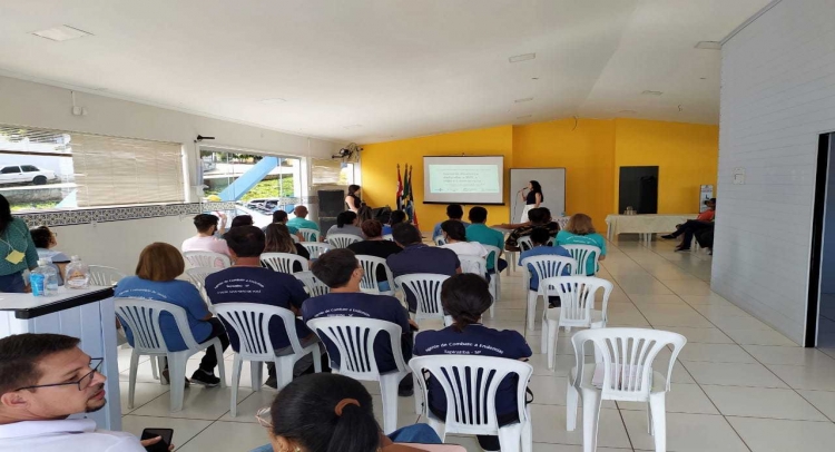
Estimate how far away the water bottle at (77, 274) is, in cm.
210.4
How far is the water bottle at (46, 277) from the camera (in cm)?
195.0
